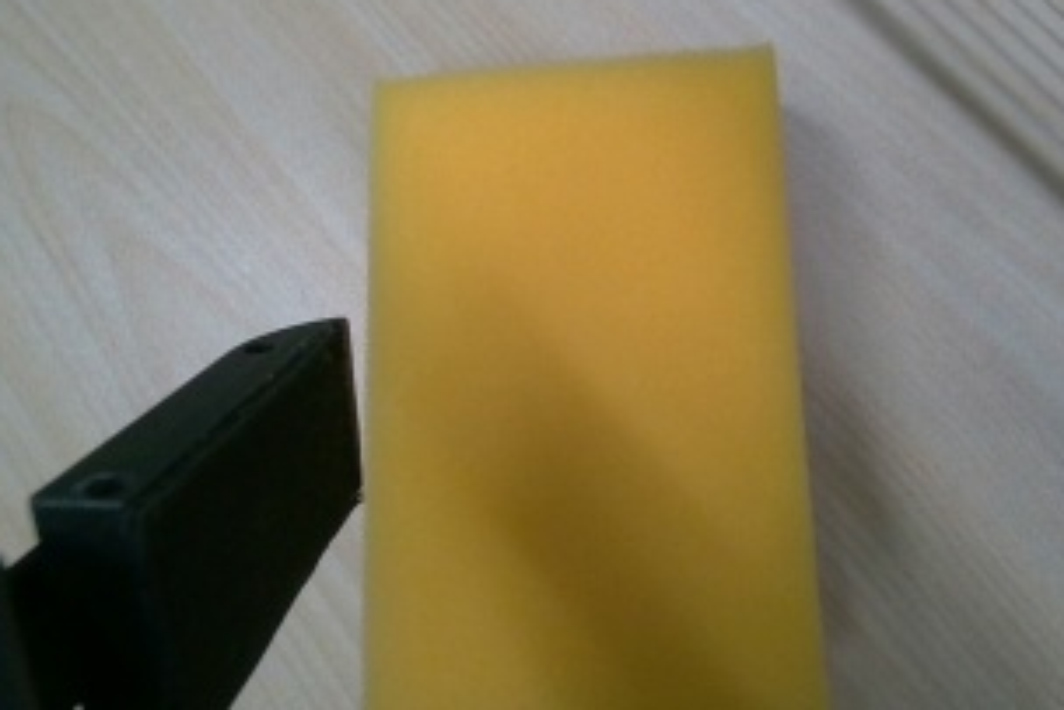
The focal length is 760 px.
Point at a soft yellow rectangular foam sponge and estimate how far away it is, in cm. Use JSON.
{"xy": [593, 578], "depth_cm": 11.1}
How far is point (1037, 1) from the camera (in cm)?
15.0
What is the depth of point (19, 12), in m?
0.176
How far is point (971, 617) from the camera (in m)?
0.136
